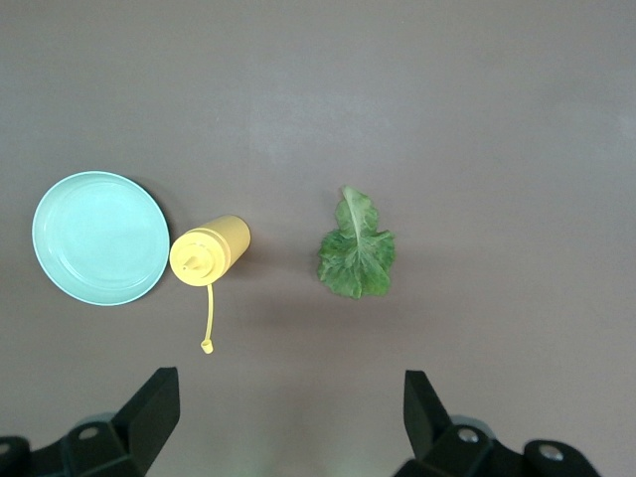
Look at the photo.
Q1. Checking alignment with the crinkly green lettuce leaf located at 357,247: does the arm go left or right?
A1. right

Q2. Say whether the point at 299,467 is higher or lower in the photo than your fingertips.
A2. lower

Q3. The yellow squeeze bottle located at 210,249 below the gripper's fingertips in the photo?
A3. no

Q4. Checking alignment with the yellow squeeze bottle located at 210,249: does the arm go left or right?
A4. left

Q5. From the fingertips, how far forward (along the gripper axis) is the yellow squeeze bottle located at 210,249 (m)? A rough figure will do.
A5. 0.26 m

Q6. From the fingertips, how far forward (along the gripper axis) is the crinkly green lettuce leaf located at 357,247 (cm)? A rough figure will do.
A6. 40 cm

